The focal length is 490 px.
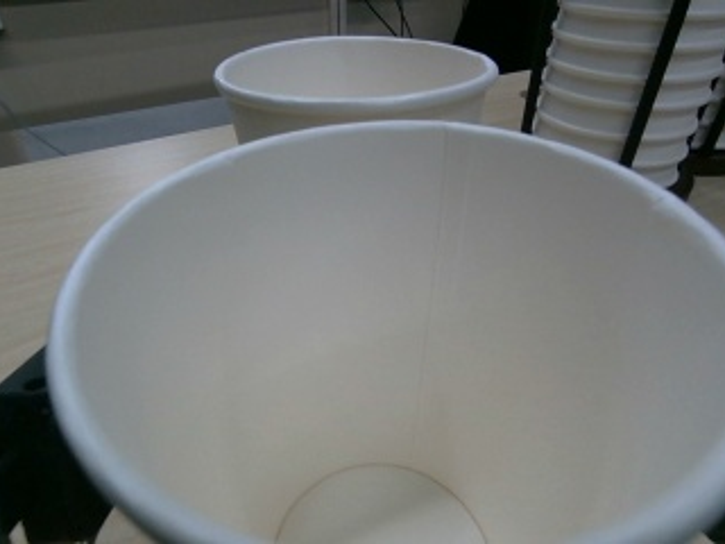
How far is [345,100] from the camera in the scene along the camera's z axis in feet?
0.39

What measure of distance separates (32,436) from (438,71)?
16.2 centimetres

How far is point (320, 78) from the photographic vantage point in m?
0.19

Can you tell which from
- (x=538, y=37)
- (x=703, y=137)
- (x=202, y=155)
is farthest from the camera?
(x=202, y=155)

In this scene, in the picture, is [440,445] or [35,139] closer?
[440,445]

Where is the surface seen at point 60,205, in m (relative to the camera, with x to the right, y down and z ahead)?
(-0.197, -0.044, 0.306)

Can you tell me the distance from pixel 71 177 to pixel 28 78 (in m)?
1.21

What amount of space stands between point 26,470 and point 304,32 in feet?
5.15

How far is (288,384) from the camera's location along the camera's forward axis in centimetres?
11.6

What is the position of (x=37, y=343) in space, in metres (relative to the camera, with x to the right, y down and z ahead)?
(-0.140, 0.031, 0.201)

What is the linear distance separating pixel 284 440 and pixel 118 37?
1470 mm

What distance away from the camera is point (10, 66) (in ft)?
3.97

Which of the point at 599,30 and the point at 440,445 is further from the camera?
the point at 599,30

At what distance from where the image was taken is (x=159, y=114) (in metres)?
1.54

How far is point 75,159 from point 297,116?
0.32 metres

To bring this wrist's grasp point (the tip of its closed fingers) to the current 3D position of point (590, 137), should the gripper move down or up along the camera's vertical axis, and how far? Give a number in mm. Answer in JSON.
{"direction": "up", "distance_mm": 79}

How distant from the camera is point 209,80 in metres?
1.42

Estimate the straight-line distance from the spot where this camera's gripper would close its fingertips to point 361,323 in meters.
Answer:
0.007

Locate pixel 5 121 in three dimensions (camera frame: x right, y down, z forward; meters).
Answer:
(-0.972, -0.411, 1.271)

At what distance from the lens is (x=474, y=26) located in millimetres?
1505

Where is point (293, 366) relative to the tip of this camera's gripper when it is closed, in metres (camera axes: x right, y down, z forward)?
(-0.019, 0.014, 0.001)

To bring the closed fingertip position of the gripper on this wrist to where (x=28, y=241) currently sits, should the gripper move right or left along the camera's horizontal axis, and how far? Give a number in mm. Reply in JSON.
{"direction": "left", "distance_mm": 195}

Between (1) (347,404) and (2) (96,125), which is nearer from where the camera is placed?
(1) (347,404)

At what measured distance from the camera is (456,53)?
0.17 metres

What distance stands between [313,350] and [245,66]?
0.11 metres

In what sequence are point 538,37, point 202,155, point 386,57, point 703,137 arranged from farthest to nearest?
point 202,155 → point 703,137 → point 538,37 → point 386,57

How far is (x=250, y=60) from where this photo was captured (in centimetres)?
16.9
